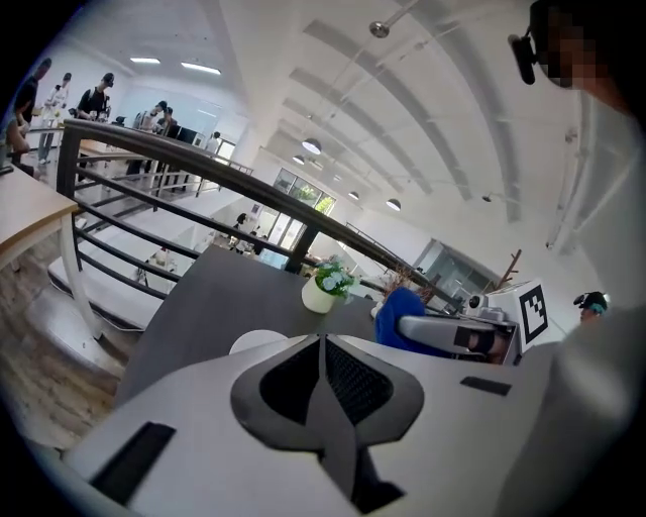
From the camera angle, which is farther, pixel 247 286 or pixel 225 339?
pixel 247 286

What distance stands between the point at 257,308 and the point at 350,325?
31.0 centimetres

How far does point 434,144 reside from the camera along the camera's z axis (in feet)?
8.661

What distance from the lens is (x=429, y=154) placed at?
10.055ft

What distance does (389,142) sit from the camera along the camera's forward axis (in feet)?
11.765

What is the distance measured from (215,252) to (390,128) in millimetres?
4799

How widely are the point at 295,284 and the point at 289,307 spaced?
5.14 inches

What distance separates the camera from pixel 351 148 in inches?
190.44

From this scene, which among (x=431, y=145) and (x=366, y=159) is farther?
(x=366, y=159)

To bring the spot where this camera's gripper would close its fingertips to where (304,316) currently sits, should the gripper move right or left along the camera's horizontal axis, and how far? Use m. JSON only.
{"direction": "left", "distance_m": 0.062}

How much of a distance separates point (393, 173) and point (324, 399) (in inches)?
254.44

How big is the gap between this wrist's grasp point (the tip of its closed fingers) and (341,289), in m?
0.329

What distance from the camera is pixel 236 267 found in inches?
17.12

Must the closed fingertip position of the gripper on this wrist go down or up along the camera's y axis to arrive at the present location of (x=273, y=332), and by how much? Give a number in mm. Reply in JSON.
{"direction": "down", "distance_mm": 105}

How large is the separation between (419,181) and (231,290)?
610.8 centimetres

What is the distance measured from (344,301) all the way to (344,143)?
20.191ft

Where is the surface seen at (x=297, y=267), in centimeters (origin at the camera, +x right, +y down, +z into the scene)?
(-12.0, 2.1, 70.3)

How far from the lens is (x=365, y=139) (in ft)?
13.142

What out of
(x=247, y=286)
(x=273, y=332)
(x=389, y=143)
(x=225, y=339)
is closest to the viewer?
(x=225, y=339)

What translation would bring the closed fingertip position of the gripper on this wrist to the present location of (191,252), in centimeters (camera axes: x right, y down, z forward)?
(-62.3, -9.9, 47.4)

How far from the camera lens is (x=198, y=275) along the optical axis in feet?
1.055

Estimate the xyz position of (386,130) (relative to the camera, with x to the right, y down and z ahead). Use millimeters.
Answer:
(1694, -3555, 3185)

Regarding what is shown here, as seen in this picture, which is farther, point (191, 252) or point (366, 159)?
point (366, 159)

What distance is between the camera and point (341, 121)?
12.060ft

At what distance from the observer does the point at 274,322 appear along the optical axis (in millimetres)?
343

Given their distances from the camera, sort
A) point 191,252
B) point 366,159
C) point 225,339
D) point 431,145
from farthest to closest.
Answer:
point 366,159
point 431,145
point 191,252
point 225,339

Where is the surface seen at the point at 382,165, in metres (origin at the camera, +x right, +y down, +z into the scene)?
(2.171, -3.600, 4.870)
